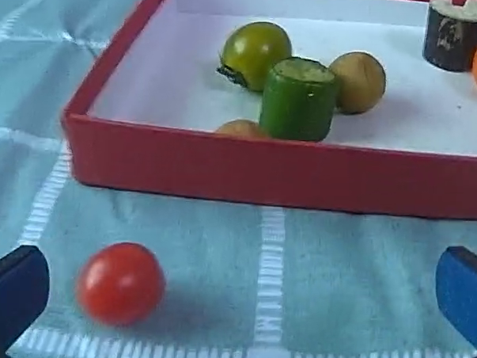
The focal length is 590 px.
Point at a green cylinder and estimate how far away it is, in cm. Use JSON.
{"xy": [298, 98], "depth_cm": 25.2}
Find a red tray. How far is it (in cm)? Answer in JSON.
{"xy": [340, 181], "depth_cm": 21.6}
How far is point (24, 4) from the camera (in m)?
0.41
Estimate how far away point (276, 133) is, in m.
0.26
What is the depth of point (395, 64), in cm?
32.9
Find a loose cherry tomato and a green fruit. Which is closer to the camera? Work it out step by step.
Loose cherry tomato: pixel (120, 284), depth: about 17.3 cm
Green fruit: pixel (257, 56), depth: about 28.2 cm
Comparison: 17.3 < 28.2
Closer: loose cherry tomato
